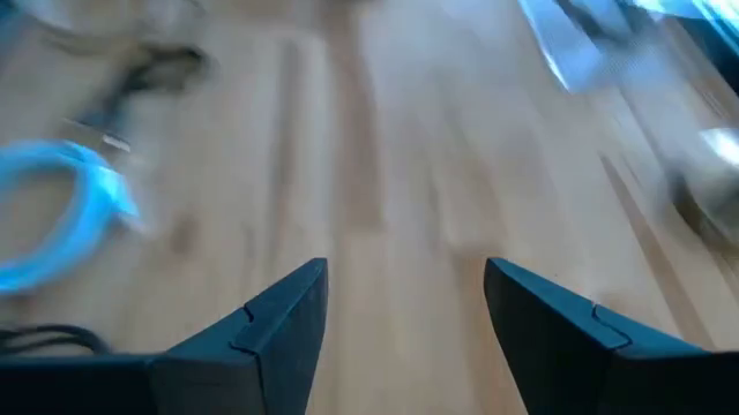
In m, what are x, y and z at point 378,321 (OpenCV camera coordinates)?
(0.001, 0.073, 0.244)

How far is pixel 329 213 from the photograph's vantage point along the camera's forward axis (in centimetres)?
28.6

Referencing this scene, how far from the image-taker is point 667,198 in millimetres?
279

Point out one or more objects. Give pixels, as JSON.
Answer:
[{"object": "blue cable", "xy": [52, 219]}]

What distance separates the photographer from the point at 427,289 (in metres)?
0.253

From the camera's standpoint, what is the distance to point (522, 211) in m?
0.280

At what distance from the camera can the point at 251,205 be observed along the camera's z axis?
29.2 centimetres

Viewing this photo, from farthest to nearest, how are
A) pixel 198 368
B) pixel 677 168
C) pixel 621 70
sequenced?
pixel 621 70 > pixel 677 168 > pixel 198 368

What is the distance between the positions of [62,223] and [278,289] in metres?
0.307

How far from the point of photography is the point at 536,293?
81mm

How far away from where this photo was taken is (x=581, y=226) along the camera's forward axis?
0.891ft

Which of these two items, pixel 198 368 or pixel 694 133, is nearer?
pixel 198 368

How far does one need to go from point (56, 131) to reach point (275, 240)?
248 mm

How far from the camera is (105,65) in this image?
1.266ft

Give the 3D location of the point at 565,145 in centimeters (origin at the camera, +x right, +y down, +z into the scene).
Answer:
(15.6, -5.2, 30.8)

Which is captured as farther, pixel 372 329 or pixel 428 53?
pixel 428 53

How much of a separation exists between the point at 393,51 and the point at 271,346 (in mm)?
366

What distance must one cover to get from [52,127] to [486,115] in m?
0.399
